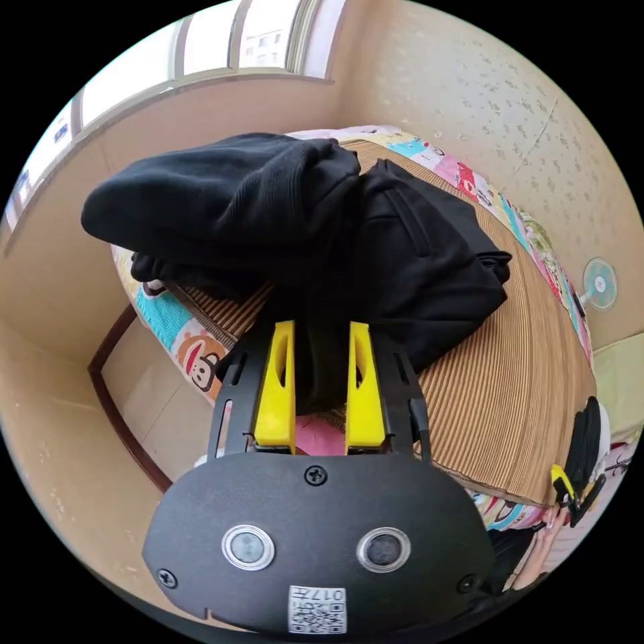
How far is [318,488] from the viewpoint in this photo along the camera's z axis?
4.3 cm

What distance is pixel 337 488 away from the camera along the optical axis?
0.043 m

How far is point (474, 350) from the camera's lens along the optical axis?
20.1 centimetres

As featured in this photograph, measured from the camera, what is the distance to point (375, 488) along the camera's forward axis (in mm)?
42

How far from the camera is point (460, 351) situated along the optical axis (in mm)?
198
